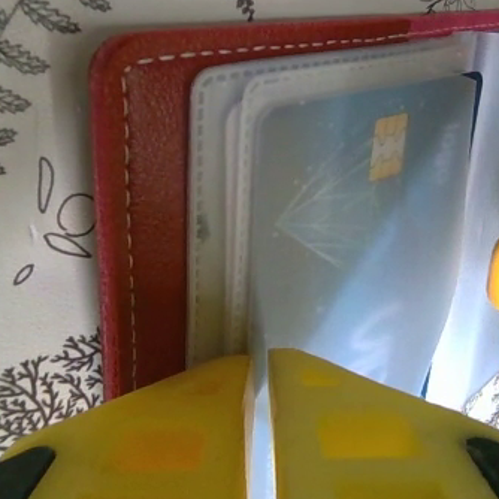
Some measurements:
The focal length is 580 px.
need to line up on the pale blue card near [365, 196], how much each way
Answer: 1.9 centimeters to the right and 2.2 centimeters up
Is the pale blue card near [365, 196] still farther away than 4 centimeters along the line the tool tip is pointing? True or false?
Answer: false
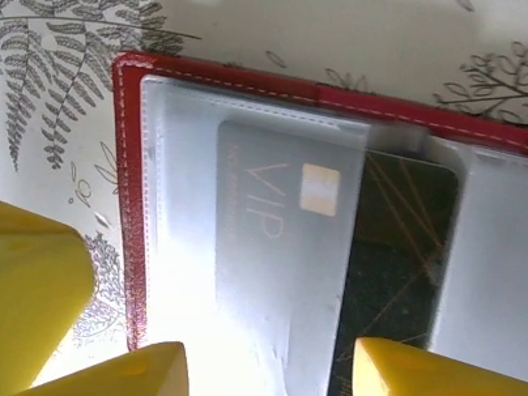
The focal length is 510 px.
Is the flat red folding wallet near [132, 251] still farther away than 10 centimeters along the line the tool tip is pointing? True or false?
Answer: false
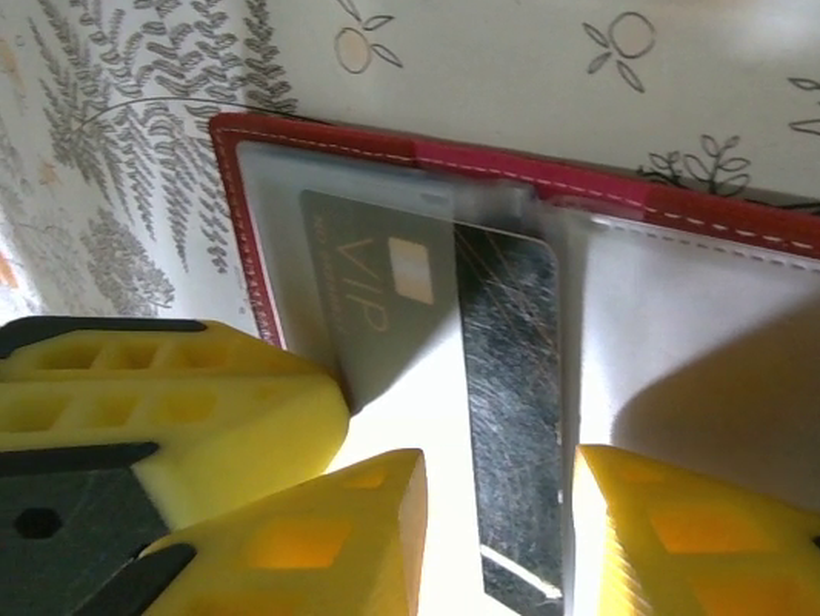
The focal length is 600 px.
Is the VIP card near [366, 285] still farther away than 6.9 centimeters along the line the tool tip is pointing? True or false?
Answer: false
